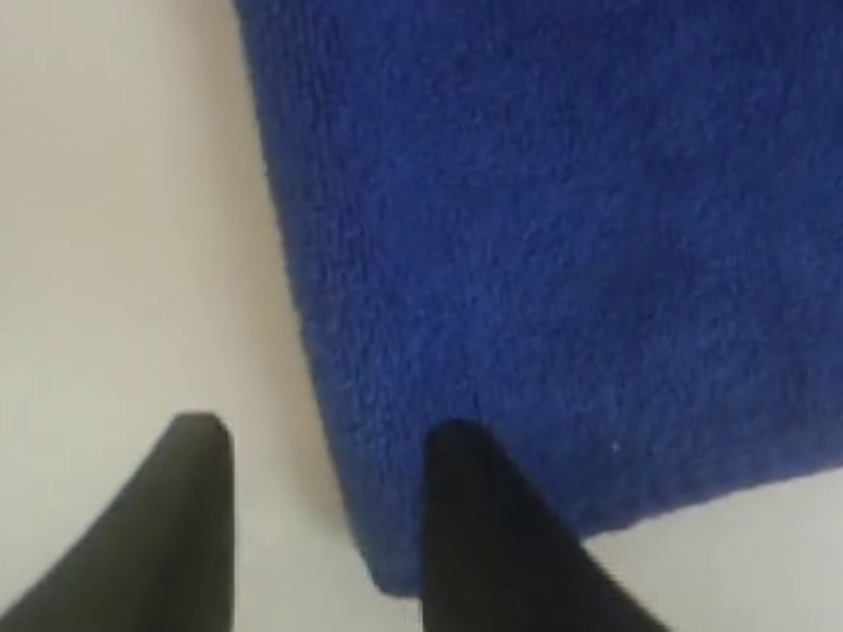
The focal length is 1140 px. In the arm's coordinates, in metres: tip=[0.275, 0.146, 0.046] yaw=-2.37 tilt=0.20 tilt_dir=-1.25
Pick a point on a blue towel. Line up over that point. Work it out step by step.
Blue towel: at (658, 5)
Spot straight below the gripper: (291, 366)
Error right in the image ≈ 0.048 m
Error up in the image ≈ 0.052 m
Image right, in the arm's axes = (cos(yaw), sin(yaw)) = (cos(-2.37), sin(-2.37)) = (-0.717, -0.697)
Image up, in the arm's axes = (-sin(yaw), cos(yaw)) = (0.697, -0.717)
Move = error right · image right + error up · image up = 0.048 · (-0.717, -0.697) + 0.052 · (0.697, -0.717) = (0.002, -0.071) m
Goal = tip + move = (0.275, 0.146) + (0.002, -0.071) = (0.277, 0.075) m
Distance to move = √(0.002² + (-0.071)²) = 0.071 m
Lined up already (within 0.02 m)? 0.071 ≥ 0.02, so no
